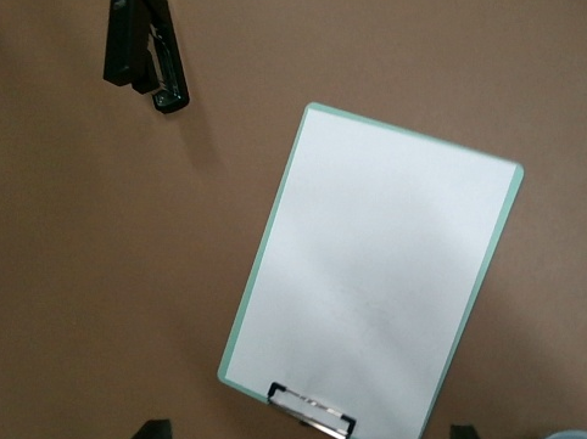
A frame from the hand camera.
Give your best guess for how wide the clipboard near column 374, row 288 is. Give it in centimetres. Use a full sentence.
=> The estimated width of the clipboard near column 374, row 288 is 22 cm.
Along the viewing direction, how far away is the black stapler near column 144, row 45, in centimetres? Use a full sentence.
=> Seen from the camera, the black stapler near column 144, row 45 lies at a depth of 46 cm.
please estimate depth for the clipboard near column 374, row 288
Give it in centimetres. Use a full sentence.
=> Looking through the camera, the clipboard near column 374, row 288 is about 46 cm away.
